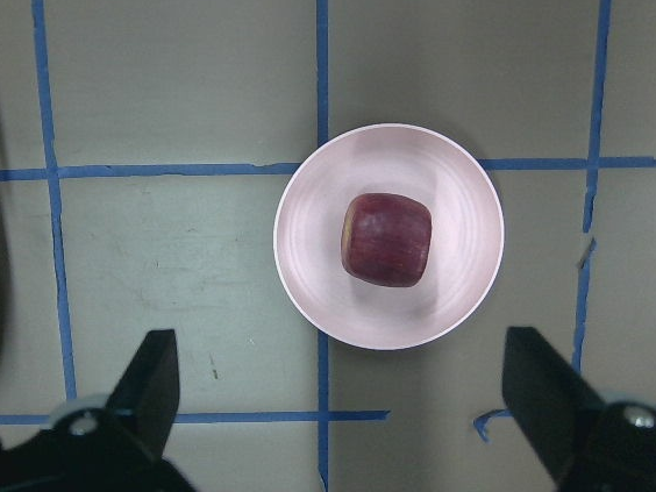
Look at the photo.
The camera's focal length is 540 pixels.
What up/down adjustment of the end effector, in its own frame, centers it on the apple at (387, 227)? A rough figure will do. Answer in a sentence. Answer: Move the gripper 26mm down.
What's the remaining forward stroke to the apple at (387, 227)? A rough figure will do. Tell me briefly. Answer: Something like 253mm.
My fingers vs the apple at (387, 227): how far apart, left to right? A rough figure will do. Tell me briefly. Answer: 49mm right, roughly.
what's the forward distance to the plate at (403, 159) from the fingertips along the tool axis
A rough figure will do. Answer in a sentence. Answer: I'd say 326mm.
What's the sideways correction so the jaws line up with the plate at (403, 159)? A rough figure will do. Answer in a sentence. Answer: It comes to 70mm right.
